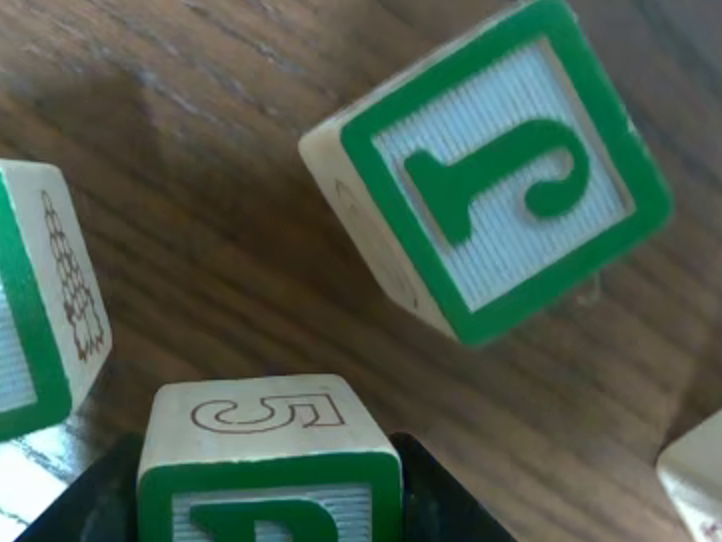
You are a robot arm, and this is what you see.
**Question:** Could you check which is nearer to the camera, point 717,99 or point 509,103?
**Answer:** Should be point 509,103.

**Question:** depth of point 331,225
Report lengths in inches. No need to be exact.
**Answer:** Estimated at 4 inches.

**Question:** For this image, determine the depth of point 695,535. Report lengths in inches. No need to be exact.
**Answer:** 5 inches from the camera.

